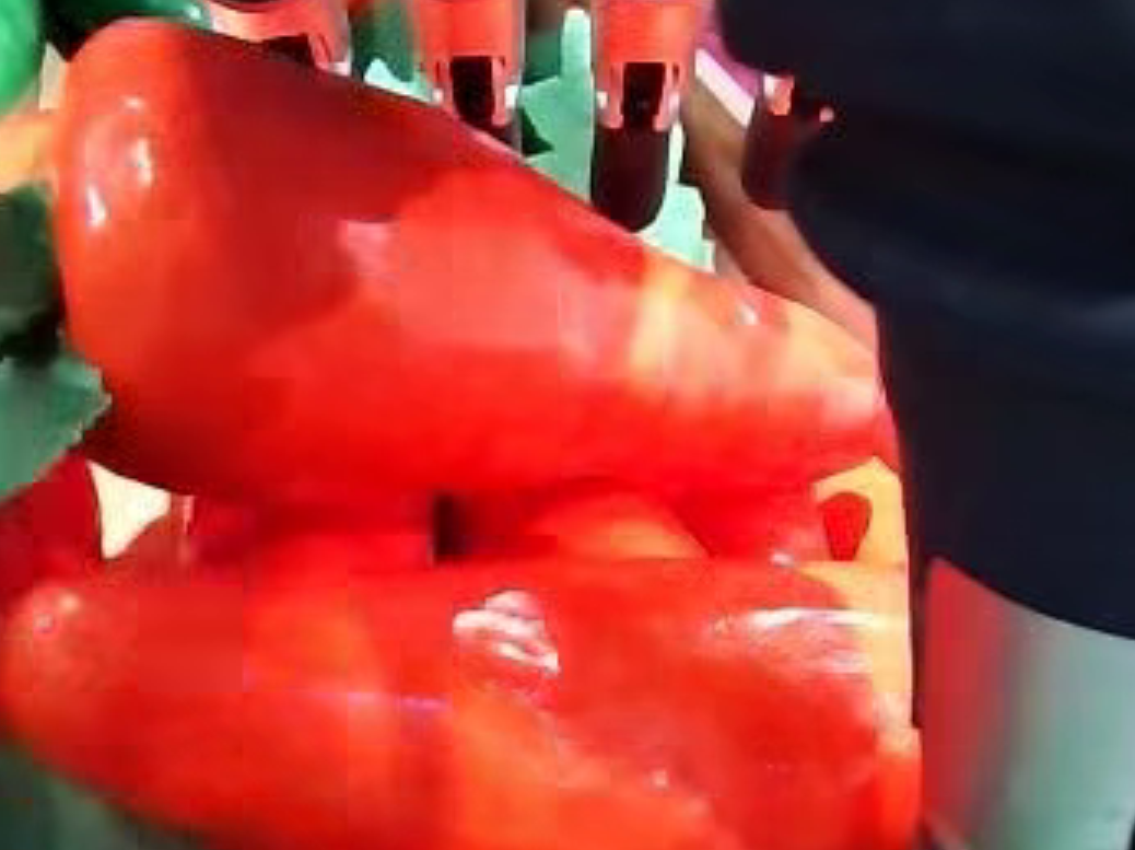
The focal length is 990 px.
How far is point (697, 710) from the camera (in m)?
0.096
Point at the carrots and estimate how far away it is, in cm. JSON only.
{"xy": [460, 297], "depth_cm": 9.4}
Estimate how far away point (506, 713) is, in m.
0.090
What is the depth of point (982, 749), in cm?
7.5
